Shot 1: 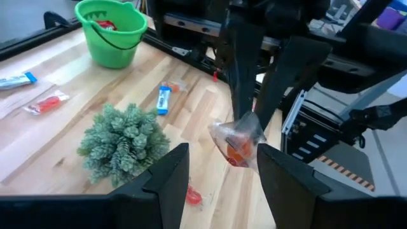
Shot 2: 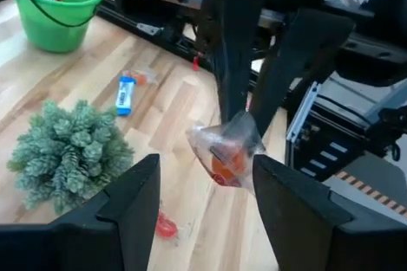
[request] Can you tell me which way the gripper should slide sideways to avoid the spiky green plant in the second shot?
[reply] right
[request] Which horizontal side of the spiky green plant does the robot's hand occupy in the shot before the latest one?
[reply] right
